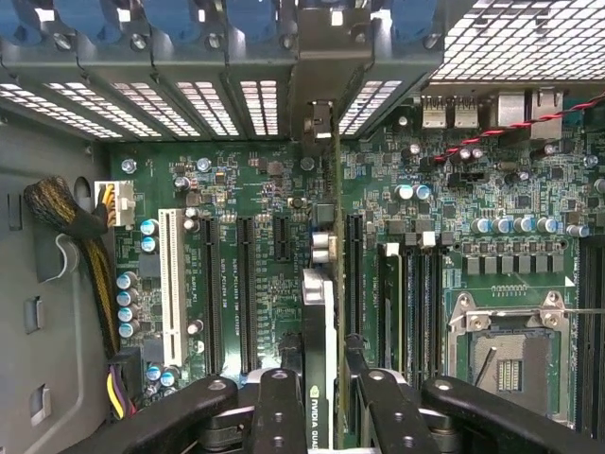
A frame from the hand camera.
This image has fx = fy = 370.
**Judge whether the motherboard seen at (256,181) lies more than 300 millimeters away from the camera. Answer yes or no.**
no

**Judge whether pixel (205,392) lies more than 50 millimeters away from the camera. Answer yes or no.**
yes

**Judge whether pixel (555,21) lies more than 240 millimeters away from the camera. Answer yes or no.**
no

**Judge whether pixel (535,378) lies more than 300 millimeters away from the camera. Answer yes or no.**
no

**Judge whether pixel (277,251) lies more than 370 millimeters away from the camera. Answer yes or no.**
no

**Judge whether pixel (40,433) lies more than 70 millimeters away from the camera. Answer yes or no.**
yes

